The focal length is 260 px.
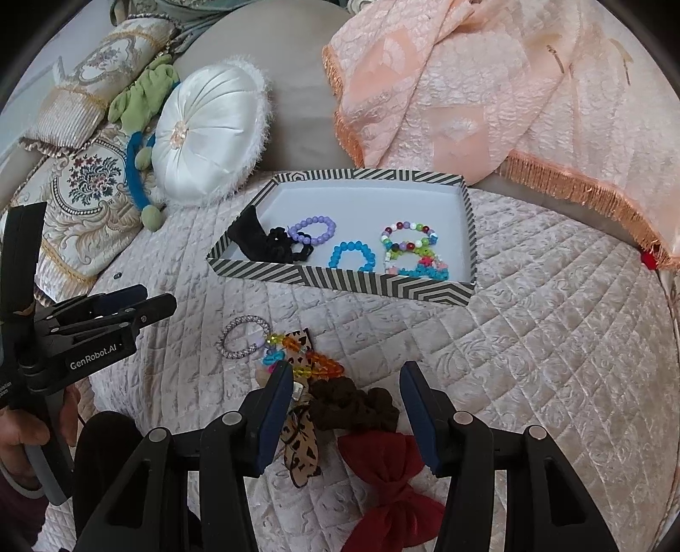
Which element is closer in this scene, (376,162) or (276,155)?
(376,162)

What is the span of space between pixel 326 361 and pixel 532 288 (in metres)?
0.244

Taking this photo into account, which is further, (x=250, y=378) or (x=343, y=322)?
(x=343, y=322)

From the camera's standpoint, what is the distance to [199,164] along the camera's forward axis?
0.428m

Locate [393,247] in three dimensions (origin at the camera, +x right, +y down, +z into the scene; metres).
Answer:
(0.060, -0.062, 0.297)

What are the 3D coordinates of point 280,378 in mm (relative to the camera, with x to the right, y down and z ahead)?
(-25, 31, 99)

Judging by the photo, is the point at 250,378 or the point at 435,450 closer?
the point at 435,450

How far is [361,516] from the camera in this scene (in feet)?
0.472

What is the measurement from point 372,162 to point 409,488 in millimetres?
479

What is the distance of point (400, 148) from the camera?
40.2 cm

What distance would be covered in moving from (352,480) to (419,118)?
1.618ft

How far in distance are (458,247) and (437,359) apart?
0.151 m

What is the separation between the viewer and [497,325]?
0.751 ft

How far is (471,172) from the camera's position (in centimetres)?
34.8

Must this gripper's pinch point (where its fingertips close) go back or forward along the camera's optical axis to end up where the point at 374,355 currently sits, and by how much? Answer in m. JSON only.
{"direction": "forward", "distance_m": 0.106}

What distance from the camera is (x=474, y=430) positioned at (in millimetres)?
65

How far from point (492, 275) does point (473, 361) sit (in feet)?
0.374

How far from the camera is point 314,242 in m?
0.333

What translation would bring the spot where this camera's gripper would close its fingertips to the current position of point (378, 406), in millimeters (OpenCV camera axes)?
(26, 43, 56)

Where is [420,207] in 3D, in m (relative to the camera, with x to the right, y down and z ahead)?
(0.115, -0.139, 0.356)

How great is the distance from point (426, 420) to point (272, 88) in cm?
63.4

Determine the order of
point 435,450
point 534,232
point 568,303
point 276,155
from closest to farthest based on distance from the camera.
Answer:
1. point 435,450
2. point 568,303
3. point 534,232
4. point 276,155

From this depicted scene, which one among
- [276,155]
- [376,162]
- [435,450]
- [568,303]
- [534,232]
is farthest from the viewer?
[276,155]

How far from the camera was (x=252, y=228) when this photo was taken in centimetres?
32.8

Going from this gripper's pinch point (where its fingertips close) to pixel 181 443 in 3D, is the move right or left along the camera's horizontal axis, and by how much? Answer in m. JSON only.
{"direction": "left", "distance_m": 0.052}

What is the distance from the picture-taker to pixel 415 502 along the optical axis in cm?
12.9

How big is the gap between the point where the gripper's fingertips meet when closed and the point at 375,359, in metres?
0.108
